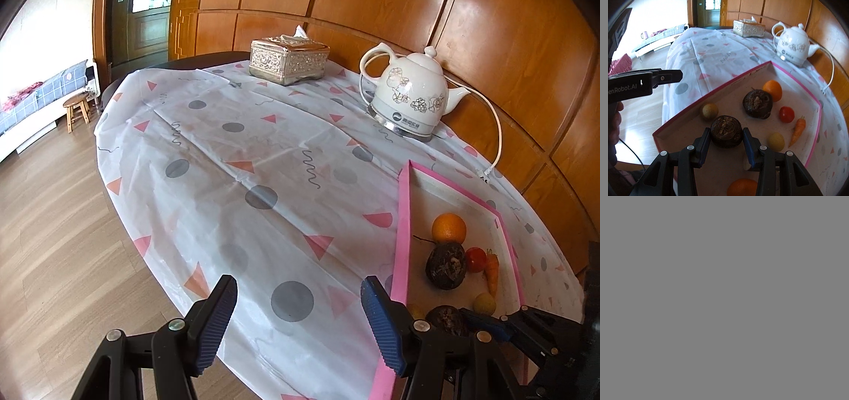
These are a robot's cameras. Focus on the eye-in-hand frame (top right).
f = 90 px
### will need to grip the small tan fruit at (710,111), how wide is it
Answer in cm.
Maybe 2.5 cm.

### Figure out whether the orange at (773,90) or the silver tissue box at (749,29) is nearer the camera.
Looks like the orange.

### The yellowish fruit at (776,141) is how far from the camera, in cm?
It's about 10.5 cm away.

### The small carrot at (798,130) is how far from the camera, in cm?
Approximately 12.1 cm.

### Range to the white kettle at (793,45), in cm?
About 22.0 cm from the camera.

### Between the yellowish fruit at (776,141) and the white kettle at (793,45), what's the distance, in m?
Just about 0.343 m.

